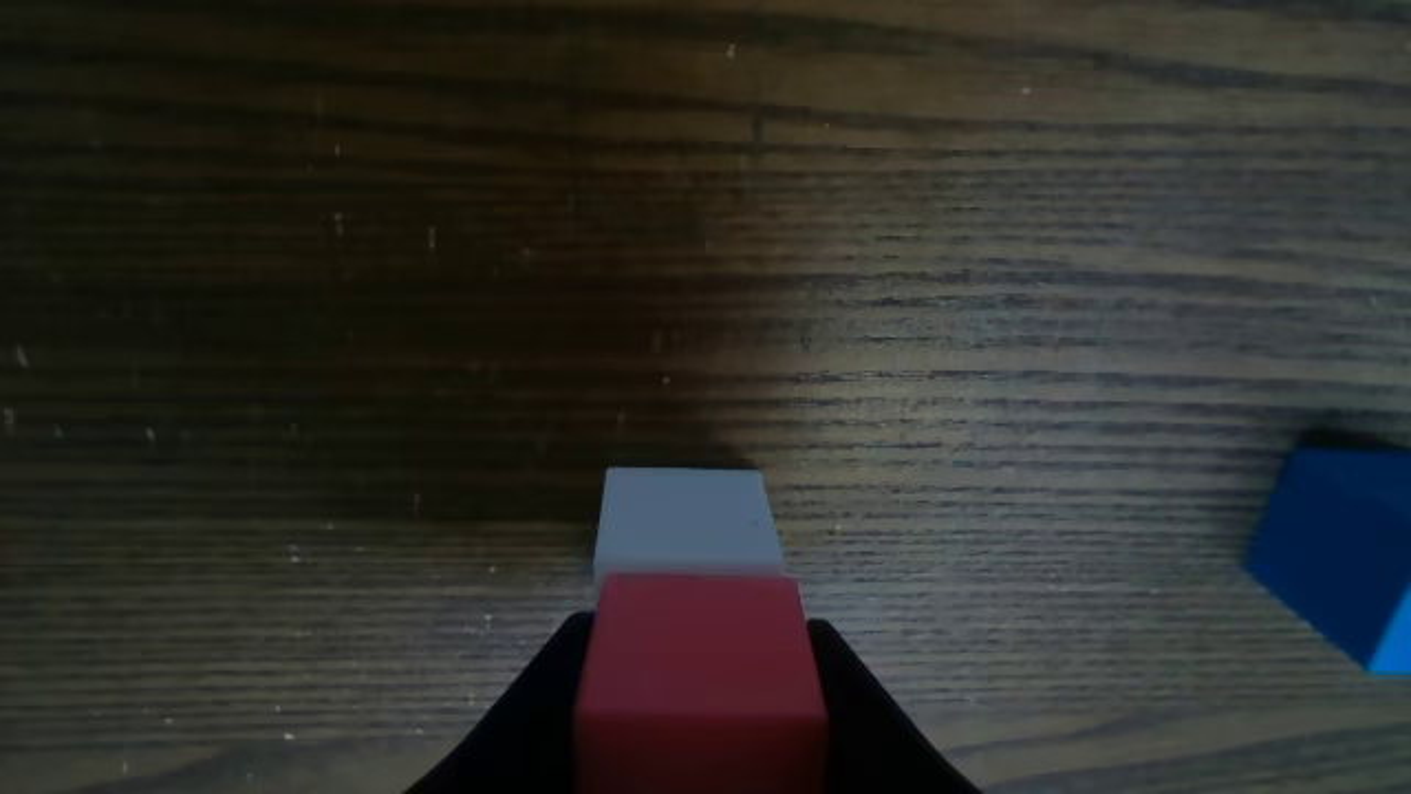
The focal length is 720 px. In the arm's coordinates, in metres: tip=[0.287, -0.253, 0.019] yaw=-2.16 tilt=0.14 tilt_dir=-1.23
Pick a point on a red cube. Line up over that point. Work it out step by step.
Red cube: at (702, 664)
Going straight down, the gripper lands at: (683, 546)
Gap right in the picture ≈ 0.000 m
Gap up in the picture ≈ 0.012 m (measured in the arm's xy plane; from this camera angle, the point appears below the landing spot)
Picture right, in the arm's axes = (cos(yaw), sin(yaw)) = (cos(-2.16), sin(-2.16)) = (-0.556, -0.831)
Picture up, in the arm's axes = (-sin(yaw), cos(yaw)) = (0.831, -0.556)
Move = gap right × picture right + gap up × picture up = 0.000 × (-0.556, -0.831) + 0.012 × (0.831, -0.556) = (0.010, -0.007) m
Target = tip + move = (0.287, -0.253) + (0.010, -0.007) = (0.297, -0.260) m
Distance to move = √(0.010² + (-0.007)²) = 0.012 m
Lined up before the move (within 0.02 m)? 0.012 < 0.02, so yes
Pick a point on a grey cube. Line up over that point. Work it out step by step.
Grey cube: at (686, 523)
Going straight down, the gripper lands at: (683, 546)
Gap right in the picture ≈ 0.000 m
Gap up in the picture ≈ 0.013 m
Picture right, in the arm's axes = (cos(yaw), sin(yaw)) = (cos(-2.16), sin(-2.16)) = (-0.556, -0.831)
Picture up, in the arm's axes = (-sin(yaw), cos(yaw)) = (0.831, -0.556)
Move = gap right × picture right + gap up × picture up = 0.000 × (-0.556, -0.831) + 0.013 × (0.831, -0.556) = (0.011, -0.007) m
Target = tip + move = (0.287, -0.253) + (0.011, -0.007) = (0.298, -0.260) m
Distance to move = √(0.011² + (-0.007)²) = 0.013 m
Lined up before the move (within 0.02 m)? 0.013 < 0.02, so yes
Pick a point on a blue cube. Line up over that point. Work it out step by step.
Blue cube: at (1339, 554)
Going straight down, the gripper lands at: (683, 546)
Gap right in the picture ≈ 0.104 m
Gap up in the picture ≈ 0.006 m
Picture right, in the arm's axes = (cos(yaw), sin(yaw)) = (cos(-2.16), sin(-2.16)) = (-0.556, -0.831)
Picture up, in the arm's axes = (-sin(yaw), cos(yaw)) = (0.831, -0.556)
Move = gap right × picture right + gap up × picture up = 0.104 × (-0.556, -0.831) + 0.006 × (0.831, -0.556) = (-0.053, -0.090) m
Target = tip + move = (0.287, -0.253) + (-0.053, -0.090) = (0.234, -0.343) m
Distance to move = √((-0.053)² + (-0.090)²) = 0.104 m
Lined up before the move (within 0.02 m)? 0.104 ≥ 0.02, so no
